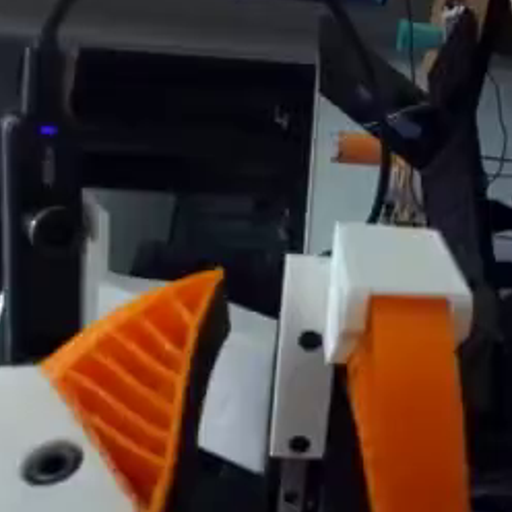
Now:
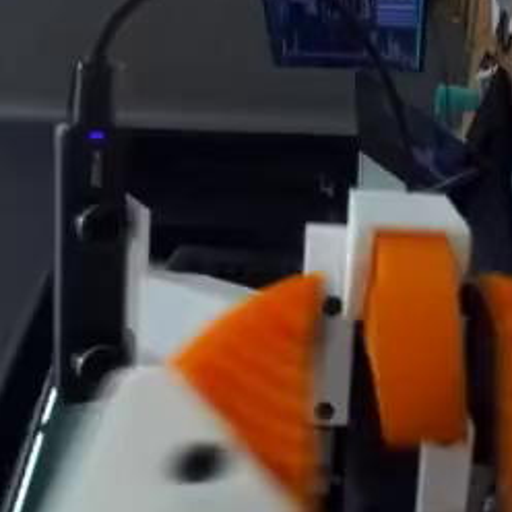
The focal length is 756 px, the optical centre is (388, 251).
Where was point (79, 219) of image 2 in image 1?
[30, 222]
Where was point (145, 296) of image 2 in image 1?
[101, 303]
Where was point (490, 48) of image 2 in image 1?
out of view
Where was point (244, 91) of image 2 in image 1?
[197, 13]
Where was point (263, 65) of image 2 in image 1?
out of view
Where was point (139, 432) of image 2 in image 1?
on the gripper
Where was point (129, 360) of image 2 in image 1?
hidden
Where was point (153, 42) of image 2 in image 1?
out of view
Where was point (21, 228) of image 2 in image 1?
out of view
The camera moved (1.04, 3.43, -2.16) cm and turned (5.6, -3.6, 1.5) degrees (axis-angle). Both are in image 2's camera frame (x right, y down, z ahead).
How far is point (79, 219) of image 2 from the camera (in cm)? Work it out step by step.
Same point in image 1: (30, 222)
Lens distortion: small
With the camera's turn undone = (30, 222) rotated by (-5.6, 3.6, -1.5) degrees = (86, 304)
Disparity in y = 304 - 219 = 85 px
Pixels from centre = 304 - 251 = 53 px
Depth = (focal length × move down - pixels from centre × move ahead) / disparity = (756 × 3.43 - 53 × (-2.16)) / 85 = (2593.08 - (-114.48)) / 85 = 2707.56 / 85 = 31.9 cm
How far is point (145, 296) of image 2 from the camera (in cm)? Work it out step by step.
Same point in image 1: (101, 303)
Lens distortion: small
With the camera's turn undone = (101, 303) rotated by (-5.6, 3.6, -1.5) degrees = (154, 383)
Disparity in y = 383 - 296 = 87 px
Pixels from centre = 383 - 251 = 132 px
Depth = (focal length × move down - pixels from centre × move ahead) / disparity = (756 × 3.43 - 132 × (-2.16)) / 87 = (2593.08 - (-285.12)) / 87 = 2878.2 / 87 = 33.1 cm
